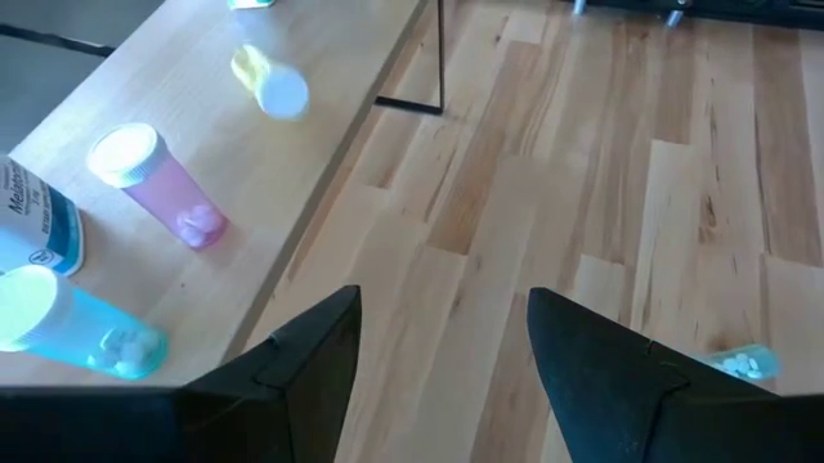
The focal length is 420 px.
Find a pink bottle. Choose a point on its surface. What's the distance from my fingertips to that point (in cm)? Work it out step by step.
Where the fingertips would meet: pixel (453, 308), depth ≈ 11.0 cm
Pink bottle: pixel (130, 160), depth ≈ 15.6 cm
Forward = object depth - fingertip depth = 15.6 - 11.0 = 4.6 cm
Right of the fingertips ≈ -11.7 cm
Down from the fingertips ≈ -4.7 cm
Straight-line distance = √(forward² + right² + down²) = √(4.6² + (-11.7)² + (-4.7)²) = 13.4 cm
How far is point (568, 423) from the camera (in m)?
0.086
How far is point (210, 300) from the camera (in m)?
0.191
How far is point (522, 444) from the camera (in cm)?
28.3
